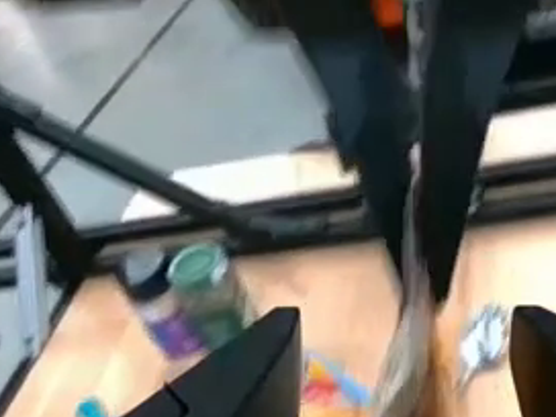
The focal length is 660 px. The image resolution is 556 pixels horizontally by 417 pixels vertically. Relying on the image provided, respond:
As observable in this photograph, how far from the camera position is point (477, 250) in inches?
22.79

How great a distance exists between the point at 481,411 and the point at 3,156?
0.50 metres

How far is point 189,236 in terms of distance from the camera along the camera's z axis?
0.74m

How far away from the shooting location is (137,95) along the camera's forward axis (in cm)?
329.5

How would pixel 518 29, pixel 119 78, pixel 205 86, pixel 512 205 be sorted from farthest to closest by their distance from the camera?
pixel 119 78 → pixel 205 86 → pixel 512 205 → pixel 518 29

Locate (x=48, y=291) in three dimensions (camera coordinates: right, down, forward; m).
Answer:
(-0.253, 0.092, 0.758)

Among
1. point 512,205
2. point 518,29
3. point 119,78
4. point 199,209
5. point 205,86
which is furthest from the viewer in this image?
point 119,78

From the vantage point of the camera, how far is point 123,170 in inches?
25.56

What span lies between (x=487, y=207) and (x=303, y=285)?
0.612 feet

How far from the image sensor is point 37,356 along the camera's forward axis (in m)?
0.68

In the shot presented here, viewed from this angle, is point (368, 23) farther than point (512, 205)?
No

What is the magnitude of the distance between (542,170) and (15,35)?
4.54 metres

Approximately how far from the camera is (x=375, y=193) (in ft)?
0.42

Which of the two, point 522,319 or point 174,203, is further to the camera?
point 174,203

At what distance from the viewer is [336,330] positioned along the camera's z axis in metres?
0.56

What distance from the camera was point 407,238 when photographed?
0.424ft

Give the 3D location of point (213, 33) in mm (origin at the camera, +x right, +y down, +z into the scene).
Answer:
(-340, -950, 3654)

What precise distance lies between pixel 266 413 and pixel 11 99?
623 mm

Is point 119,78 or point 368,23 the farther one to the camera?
point 119,78

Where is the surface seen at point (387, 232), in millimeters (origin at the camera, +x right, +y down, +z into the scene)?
(22, 5, 130)

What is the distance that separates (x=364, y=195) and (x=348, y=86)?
0.070 feet

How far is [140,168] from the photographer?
0.65m

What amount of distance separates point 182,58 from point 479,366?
3.23 meters
